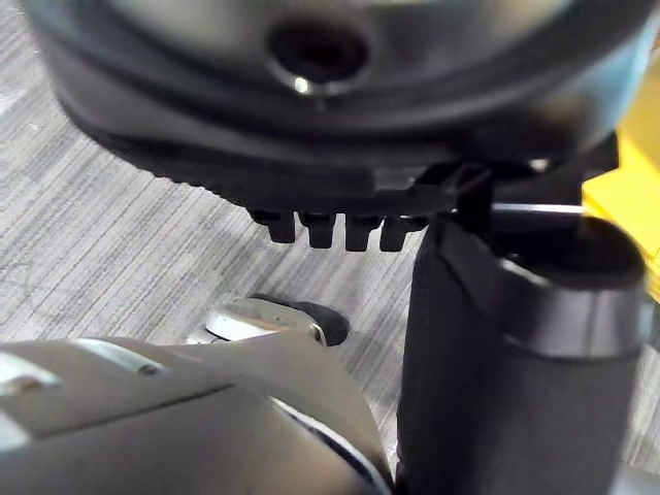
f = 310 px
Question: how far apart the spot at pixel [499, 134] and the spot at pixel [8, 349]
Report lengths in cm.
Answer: Estimated: 13.3 centimeters.

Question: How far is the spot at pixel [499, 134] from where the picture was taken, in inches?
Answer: It's 1.9 inches away.

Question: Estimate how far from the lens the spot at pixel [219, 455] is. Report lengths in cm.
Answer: 6.9 centimeters.

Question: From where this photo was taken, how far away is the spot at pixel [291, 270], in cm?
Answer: Roughly 59.2 centimeters from the viewpoint.

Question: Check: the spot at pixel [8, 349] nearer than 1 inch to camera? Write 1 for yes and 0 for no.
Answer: 0

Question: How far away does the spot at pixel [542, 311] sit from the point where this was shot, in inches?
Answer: 1.7 inches or so.

